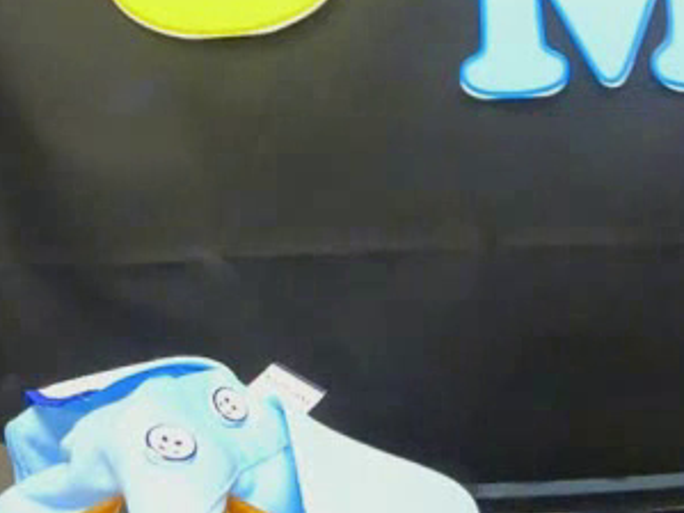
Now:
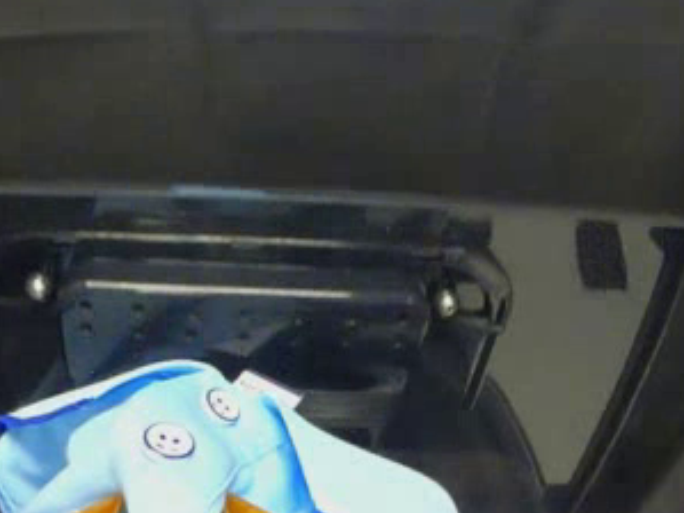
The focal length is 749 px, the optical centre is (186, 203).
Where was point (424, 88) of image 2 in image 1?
out of view
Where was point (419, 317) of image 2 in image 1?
out of view
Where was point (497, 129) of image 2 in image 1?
out of view
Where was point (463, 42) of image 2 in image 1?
out of view
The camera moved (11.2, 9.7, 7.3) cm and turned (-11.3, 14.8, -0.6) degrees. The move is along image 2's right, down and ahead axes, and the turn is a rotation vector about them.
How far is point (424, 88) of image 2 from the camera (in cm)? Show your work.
Match in image 1: out of view, so can't triangulate
Estimated depth ~ 72.5 cm
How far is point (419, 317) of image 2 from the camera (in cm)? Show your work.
Match in image 1: out of view, so can't triangulate
Estimated depth ~ 25.5 cm
